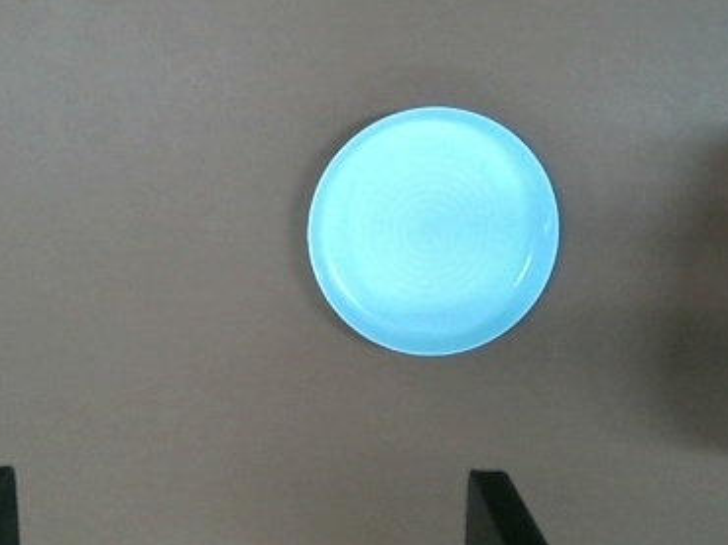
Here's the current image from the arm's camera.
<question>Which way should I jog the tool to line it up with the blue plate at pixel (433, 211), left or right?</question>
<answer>Right.</answer>
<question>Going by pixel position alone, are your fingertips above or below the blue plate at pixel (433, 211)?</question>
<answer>Below.</answer>
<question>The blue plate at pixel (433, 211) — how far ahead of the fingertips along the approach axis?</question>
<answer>About 414 mm.</answer>
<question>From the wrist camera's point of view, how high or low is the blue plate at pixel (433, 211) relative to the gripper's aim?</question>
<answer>Up: 36 mm.</answer>
